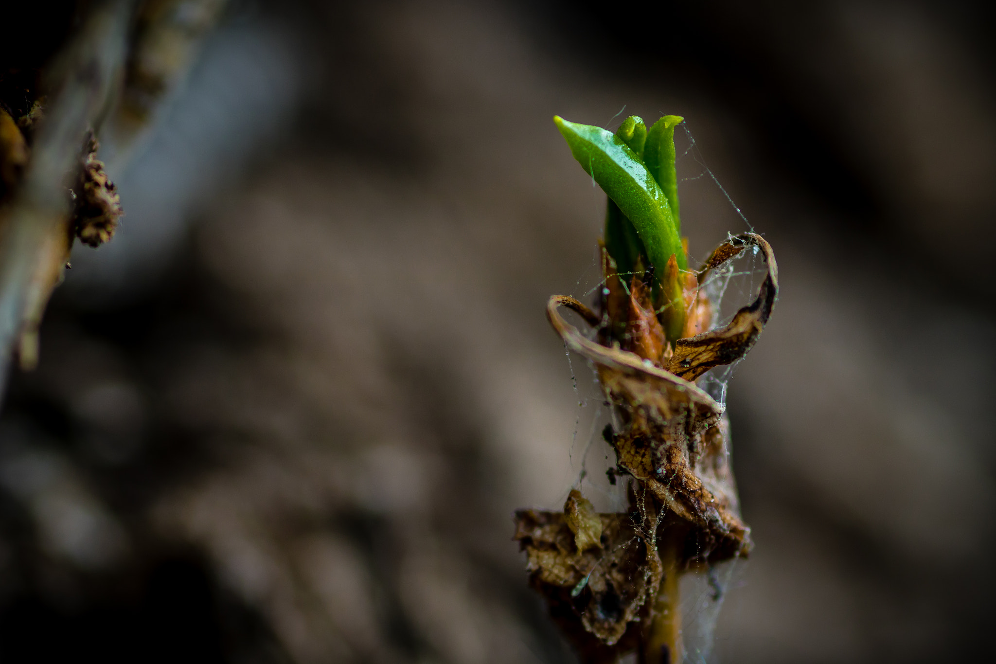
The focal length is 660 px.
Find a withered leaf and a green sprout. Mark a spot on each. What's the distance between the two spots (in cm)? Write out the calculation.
Withered leaf: pixel (741, 323), depth ~ 4.6 cm
Green sprout: pixel (637, 203), depth ~ 4.6 cm
Difference in the image plane ~ 1.1 cm
Depth difference = 4.6 - 4.6 = 0.0 cm
Straight-line distance = sqrt(difference in the image plane**2 + depth difference**2) = sqrt(1.1**2 + 0.0**2) = 1.1 cm
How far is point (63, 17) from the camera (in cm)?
4.1
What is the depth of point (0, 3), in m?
0.04
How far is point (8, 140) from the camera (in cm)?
3.8
